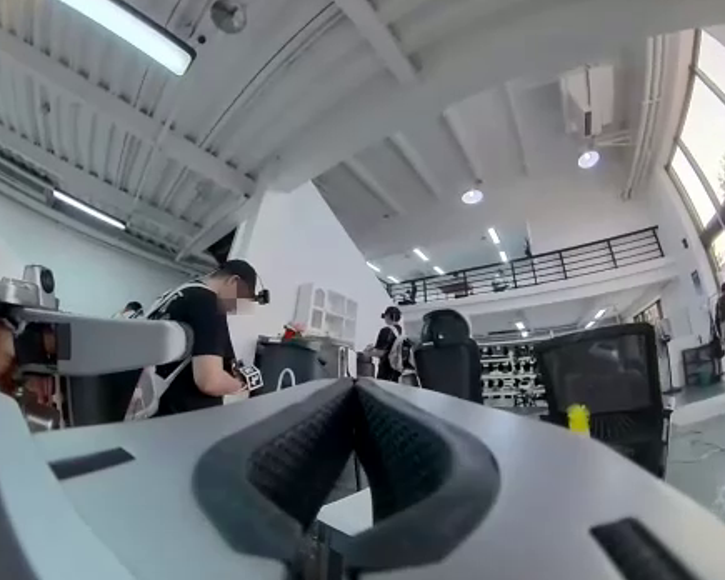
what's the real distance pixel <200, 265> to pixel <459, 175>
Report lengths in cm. approx. 611 centimeters
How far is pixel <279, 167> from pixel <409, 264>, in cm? approx. 579 centimeters
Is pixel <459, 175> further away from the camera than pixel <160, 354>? yes
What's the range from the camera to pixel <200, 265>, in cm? approx. 413 centimeters
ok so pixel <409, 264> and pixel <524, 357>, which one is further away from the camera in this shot pixel <409, 264>
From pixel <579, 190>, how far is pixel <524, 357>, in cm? approx. 417 centimeters
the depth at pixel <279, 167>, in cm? approx. 192 centimeters
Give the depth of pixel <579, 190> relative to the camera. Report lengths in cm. approx. 463 centimeters
